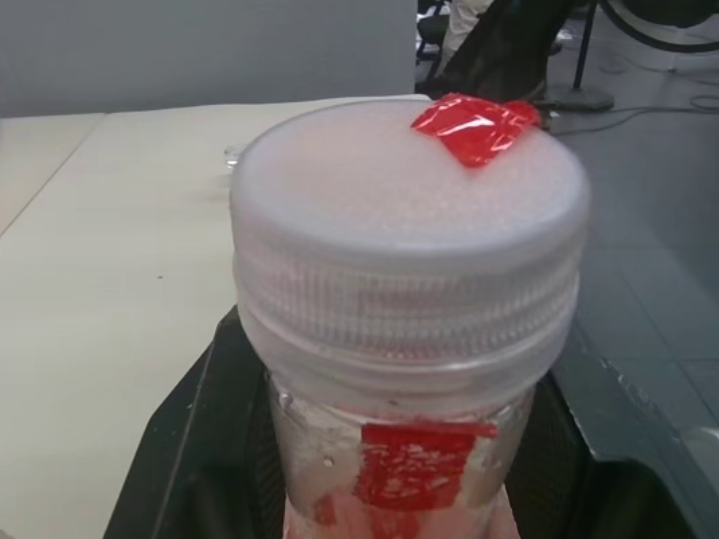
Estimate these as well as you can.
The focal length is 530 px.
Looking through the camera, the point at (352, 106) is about 6.9 centimeters away.
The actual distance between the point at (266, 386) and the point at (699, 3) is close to 36.2 centimeters.
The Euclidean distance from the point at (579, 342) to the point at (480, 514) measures 2.5 centimeters.
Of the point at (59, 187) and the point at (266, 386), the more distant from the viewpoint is the point at (59, 187).
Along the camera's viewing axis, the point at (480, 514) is 6.8 centimeters out.
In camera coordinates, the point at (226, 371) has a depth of 6.5 centimeters.
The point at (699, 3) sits 30.7 centimeters from the camera.
